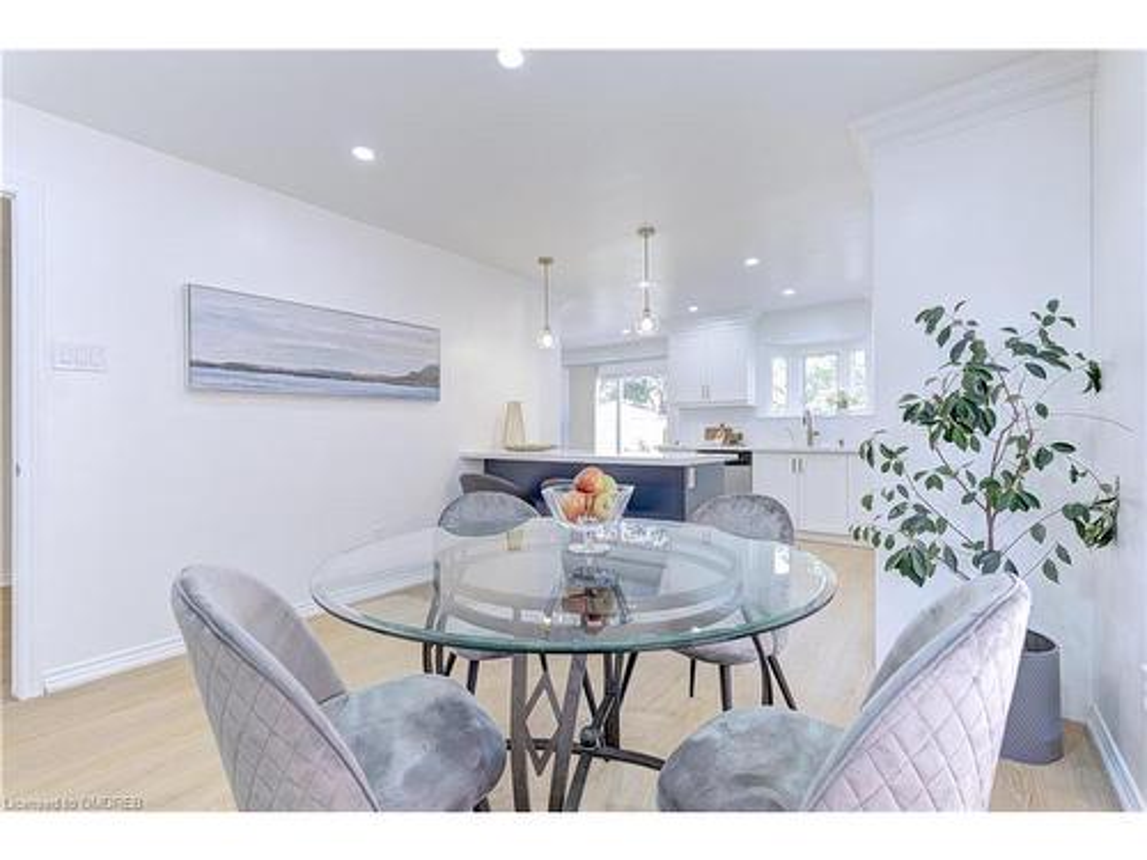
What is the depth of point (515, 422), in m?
4.699
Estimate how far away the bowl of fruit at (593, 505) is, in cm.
177.4
